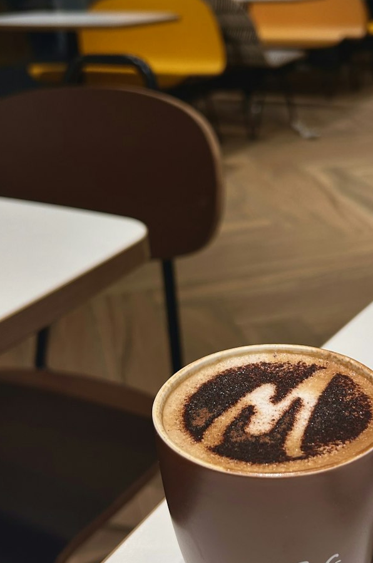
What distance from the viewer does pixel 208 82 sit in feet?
14.3

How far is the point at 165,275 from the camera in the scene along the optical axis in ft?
4.17

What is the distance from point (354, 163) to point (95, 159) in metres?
2.76

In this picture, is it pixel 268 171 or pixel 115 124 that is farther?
pixel 268 171

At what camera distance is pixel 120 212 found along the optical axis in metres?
1.23

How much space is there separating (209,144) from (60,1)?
3916 millimetres

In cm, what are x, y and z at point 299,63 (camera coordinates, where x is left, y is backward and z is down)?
(-84, -552, -162)

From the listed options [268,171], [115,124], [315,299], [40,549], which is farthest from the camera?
[268,171]

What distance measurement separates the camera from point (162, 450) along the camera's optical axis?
11.3 inches

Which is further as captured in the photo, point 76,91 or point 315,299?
point 315,299

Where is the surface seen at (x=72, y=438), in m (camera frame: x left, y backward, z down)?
(0.14, -0.93, 0.20)

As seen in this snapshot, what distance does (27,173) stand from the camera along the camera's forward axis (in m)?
1.26

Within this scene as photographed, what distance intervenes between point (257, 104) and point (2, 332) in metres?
4.73

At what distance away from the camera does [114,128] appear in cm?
119

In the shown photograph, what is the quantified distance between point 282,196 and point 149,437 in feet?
8.19

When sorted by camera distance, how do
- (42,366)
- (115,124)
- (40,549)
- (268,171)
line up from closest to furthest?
(40,549) → (115,124) → (42,366) → (268,171)

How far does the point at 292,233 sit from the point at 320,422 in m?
2.65

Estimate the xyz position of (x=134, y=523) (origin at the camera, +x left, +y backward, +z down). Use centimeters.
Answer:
(10, -138, 46)

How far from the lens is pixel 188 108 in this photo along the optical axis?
3.80ft

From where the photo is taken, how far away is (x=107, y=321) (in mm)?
2305

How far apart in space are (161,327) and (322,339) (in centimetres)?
49

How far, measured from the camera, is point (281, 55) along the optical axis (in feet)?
15.2

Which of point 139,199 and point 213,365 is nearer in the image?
point 213,365
